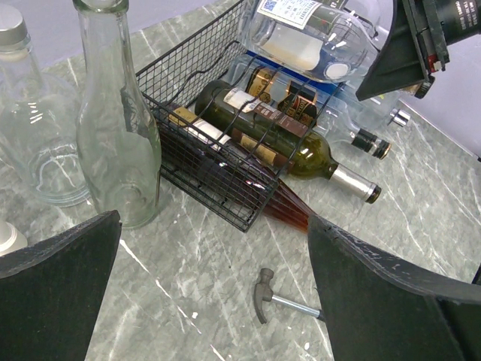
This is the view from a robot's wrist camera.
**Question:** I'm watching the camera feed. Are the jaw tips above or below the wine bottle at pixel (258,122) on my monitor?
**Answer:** In the picture, the jaw tips are below the wine bottle at pixel (258,122).

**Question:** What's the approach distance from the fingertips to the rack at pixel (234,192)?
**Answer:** 180 mm more.

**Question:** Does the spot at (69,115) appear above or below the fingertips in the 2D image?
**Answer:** In the 2D image, the spot at (69,115) is above the fingertips.

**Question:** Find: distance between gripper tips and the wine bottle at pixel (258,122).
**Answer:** 329 mm away.

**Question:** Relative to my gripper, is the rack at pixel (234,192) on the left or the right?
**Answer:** Right, as far as I can tell.

